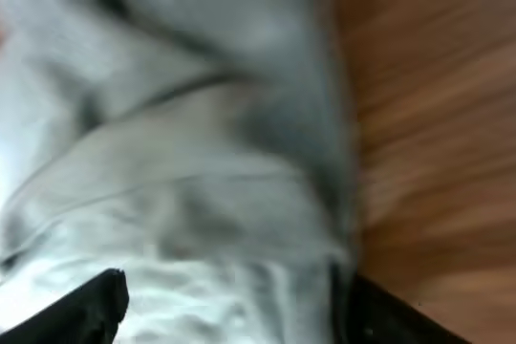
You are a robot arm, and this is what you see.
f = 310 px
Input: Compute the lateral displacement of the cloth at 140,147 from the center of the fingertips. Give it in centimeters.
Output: left by 3.0 centimeters
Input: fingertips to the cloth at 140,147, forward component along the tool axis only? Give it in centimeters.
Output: 2.5 centimeters
